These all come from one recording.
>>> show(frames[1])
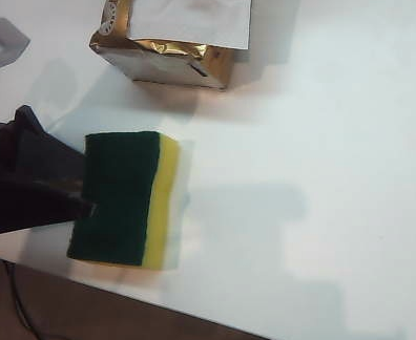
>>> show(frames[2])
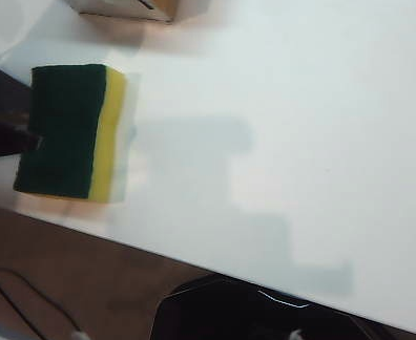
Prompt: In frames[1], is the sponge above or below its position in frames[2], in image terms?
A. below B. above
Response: A

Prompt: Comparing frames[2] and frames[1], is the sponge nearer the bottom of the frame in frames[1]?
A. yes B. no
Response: A

